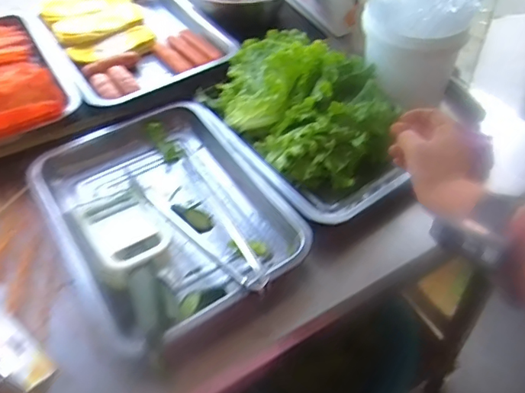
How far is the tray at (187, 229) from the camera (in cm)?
68.7
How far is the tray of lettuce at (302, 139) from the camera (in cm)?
79.8
